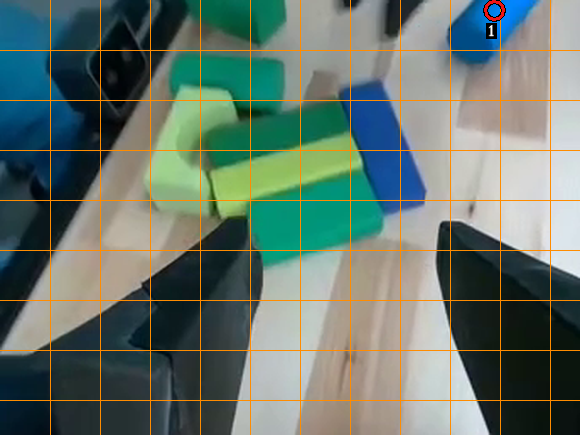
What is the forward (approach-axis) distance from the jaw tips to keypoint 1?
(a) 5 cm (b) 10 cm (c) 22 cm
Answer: (c) 22 cm
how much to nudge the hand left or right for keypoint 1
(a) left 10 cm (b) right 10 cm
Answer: (b) right 10 cm
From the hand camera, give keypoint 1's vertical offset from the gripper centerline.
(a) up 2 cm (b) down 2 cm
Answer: (a) up 2 cm
